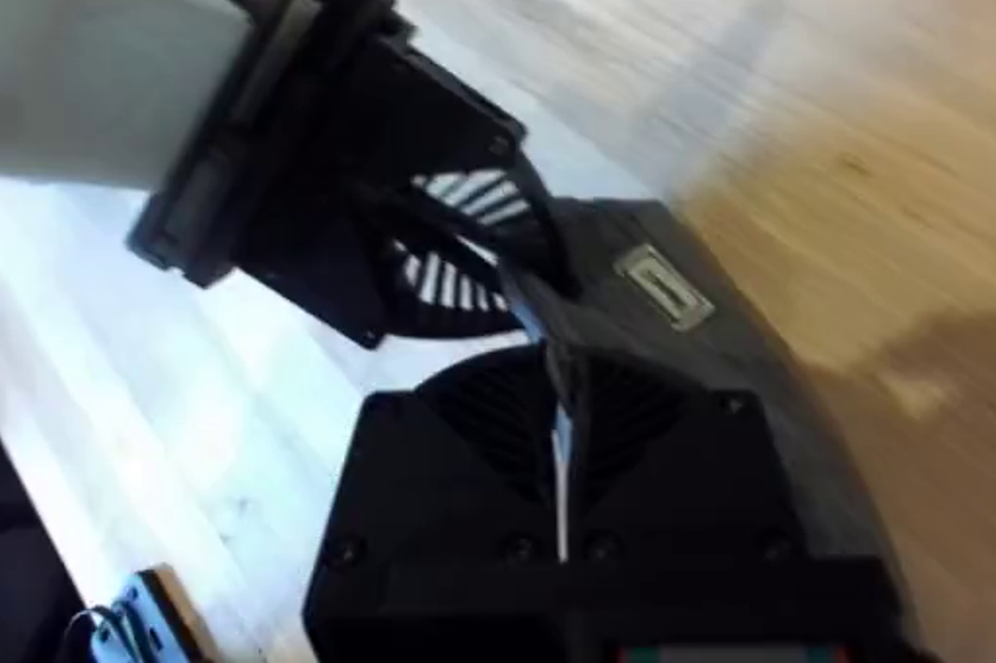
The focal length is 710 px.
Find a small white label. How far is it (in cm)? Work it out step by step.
Pixel: (644, 265)
Endpoints: (630, 254), (699, 322)
Size in pixels = √((699 − 630)² + (322 − 254)²) = 97 px
Physical size ≈ 3.5 cm
Depth = focal length × physical size ÷ size in pixels = 710 × 3.5 ÷ 97 = 25.6 cm
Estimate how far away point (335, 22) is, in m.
0.188
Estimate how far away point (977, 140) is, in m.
0.272
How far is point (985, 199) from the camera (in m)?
0.268
